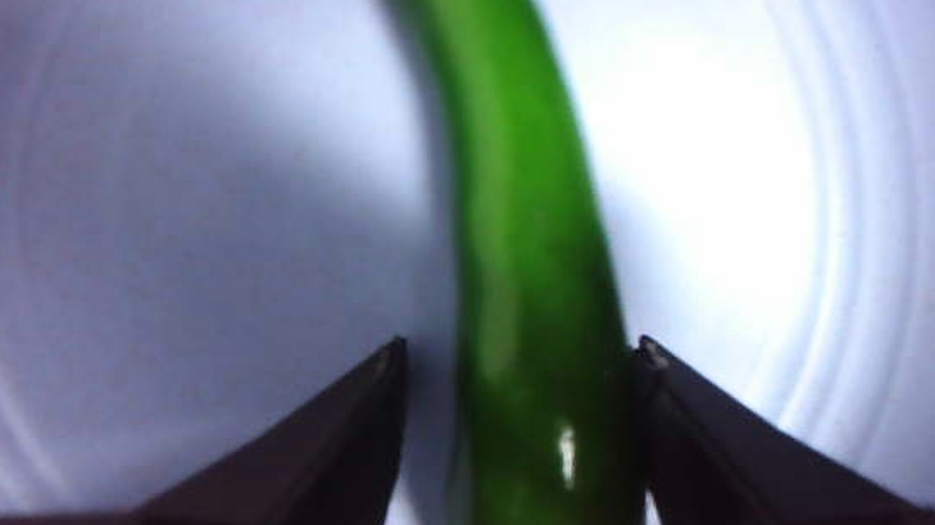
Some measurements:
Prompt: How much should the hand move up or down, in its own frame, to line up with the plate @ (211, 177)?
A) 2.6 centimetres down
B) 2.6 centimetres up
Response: B

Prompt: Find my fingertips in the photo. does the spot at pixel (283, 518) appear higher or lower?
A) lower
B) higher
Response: A

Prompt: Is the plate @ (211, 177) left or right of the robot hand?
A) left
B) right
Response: A

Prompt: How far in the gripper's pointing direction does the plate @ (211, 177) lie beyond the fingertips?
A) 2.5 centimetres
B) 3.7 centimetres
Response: A

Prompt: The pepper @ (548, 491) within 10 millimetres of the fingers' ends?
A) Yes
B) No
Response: B

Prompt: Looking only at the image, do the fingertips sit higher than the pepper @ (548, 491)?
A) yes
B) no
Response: A

